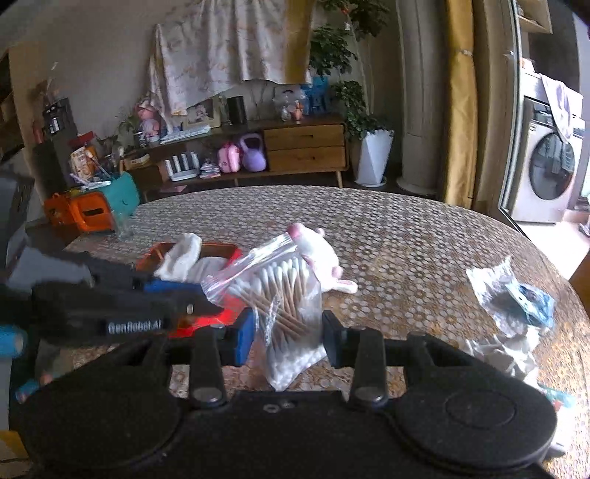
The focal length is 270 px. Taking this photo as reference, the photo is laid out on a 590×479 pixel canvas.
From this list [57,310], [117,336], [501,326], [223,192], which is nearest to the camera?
[57,310]

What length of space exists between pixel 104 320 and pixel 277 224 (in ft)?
1.663

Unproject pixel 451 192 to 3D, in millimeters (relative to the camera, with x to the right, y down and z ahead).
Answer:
(947, -354, 1391)

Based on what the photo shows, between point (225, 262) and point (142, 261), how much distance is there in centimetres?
16.7

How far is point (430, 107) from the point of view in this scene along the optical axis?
1282 mm

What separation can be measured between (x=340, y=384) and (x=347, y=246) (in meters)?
0.279

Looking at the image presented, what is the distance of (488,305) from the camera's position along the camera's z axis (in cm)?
33.8

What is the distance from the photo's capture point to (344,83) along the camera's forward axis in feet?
4.867

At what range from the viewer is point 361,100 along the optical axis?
1.529 m

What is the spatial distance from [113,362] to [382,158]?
6.098 feet

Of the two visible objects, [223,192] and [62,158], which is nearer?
[223,192]

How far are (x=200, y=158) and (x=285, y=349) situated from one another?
80.46 inches

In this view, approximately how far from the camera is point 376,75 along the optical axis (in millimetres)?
1422

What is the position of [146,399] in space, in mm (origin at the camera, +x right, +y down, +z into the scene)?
(-33, 34, 50)

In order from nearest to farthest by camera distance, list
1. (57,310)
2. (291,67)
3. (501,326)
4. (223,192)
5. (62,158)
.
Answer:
(57,310)
(501,326)
(223,192)
(291,67)
(62,158)

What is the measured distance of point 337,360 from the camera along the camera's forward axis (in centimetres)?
10.2

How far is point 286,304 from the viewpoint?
0.482ft

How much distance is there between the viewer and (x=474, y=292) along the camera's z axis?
14.21 inches

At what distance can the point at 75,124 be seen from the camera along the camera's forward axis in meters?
1.876

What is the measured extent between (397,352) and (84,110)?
2972 mm

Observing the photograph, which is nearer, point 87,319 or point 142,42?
point 87,319

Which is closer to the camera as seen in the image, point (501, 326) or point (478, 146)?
point (501, 326)

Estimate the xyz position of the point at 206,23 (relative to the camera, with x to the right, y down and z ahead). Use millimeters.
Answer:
(-573, -1568, 1320)
